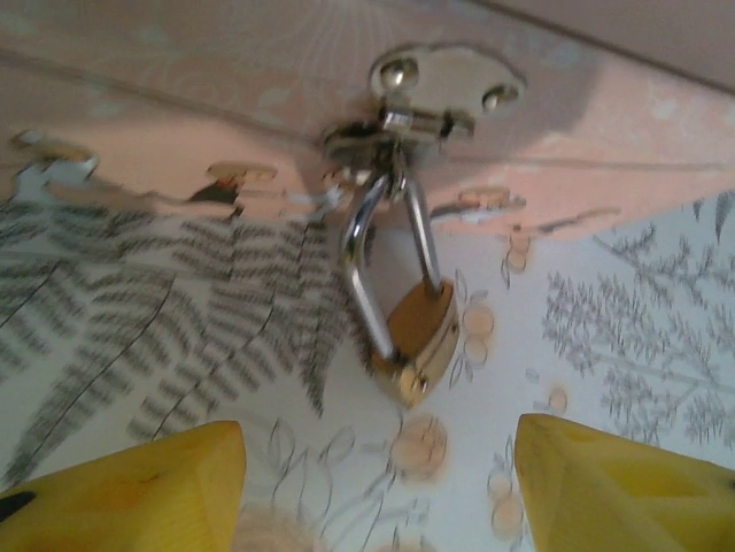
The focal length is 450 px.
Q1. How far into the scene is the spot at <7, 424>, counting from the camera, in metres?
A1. 0.092

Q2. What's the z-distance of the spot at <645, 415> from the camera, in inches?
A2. 6.9

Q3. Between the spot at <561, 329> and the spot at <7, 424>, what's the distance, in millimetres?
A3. 163

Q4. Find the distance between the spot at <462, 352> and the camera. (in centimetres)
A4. 14.4

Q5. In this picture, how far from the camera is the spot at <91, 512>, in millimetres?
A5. 61

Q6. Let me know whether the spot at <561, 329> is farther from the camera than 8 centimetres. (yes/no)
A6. Yes

